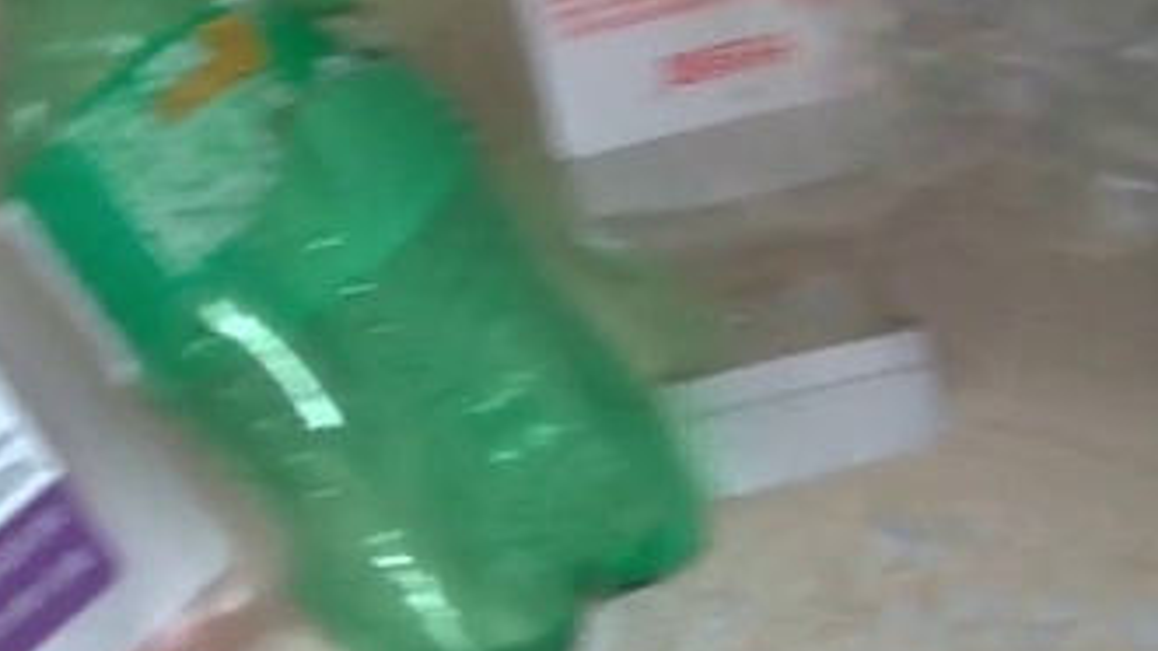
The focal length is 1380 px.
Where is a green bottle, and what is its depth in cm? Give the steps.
Location: (334, 341)
Endpoints: (103, 355), (436, 88)
Size in the image = √((436 − 103)² + (355 − 88)²) = 427 px
Physical size ≈ 5.9 cm
Distance = focal length × physical size ÷ size in the image = 1380 × 5.9 ÷ 427 = 19.1 cm
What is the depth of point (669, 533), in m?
0.183
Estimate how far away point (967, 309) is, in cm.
22.9
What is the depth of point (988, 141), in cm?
15.6
